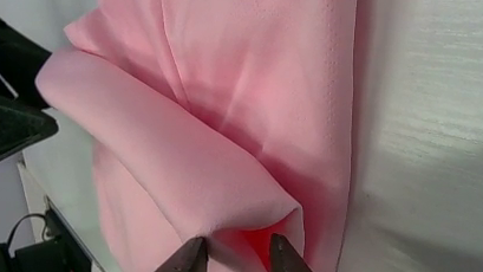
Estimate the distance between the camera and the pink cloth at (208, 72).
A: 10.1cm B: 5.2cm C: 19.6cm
C: 19.6cm
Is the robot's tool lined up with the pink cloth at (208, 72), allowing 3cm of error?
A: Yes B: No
A: Yes
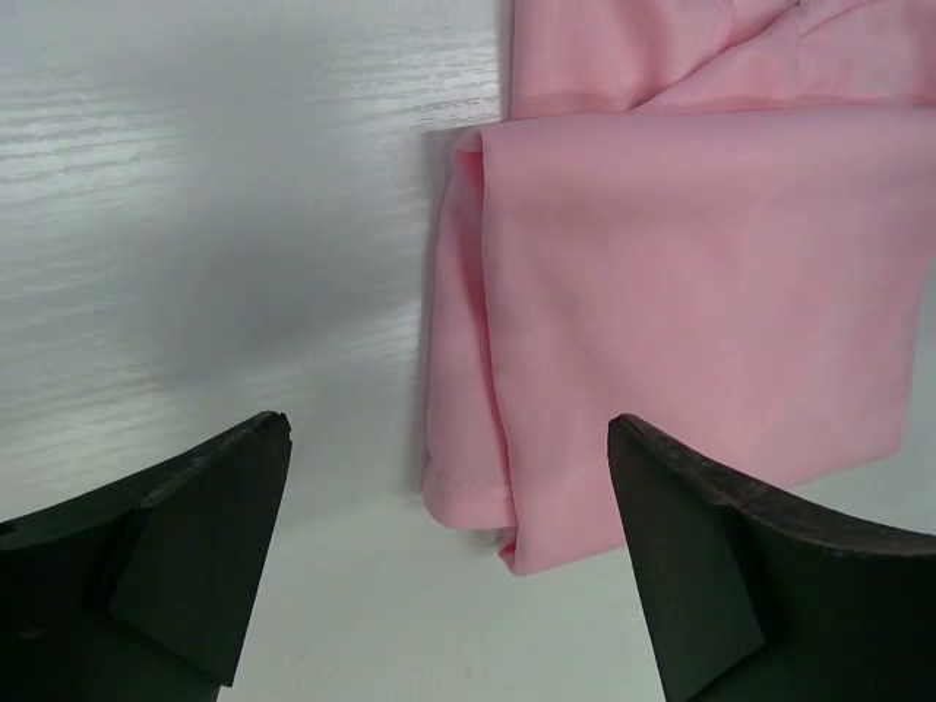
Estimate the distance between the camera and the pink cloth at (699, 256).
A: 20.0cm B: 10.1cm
A: 20.0cm
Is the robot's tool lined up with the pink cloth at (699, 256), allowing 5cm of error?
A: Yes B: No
B: No
